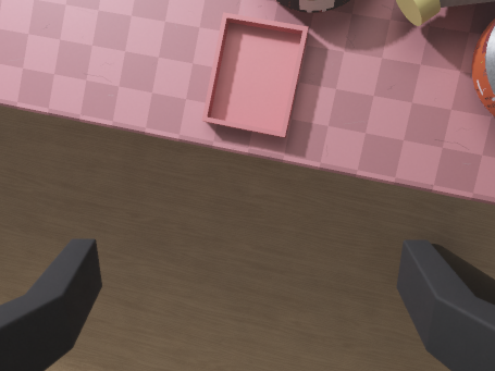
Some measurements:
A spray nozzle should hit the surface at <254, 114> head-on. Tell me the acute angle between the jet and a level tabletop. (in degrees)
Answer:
90
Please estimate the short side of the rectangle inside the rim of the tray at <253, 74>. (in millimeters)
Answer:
53
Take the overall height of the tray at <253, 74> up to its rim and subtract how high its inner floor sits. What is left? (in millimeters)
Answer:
11
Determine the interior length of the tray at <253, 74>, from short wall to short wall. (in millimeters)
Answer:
69
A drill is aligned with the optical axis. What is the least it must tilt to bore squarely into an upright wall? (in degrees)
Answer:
82
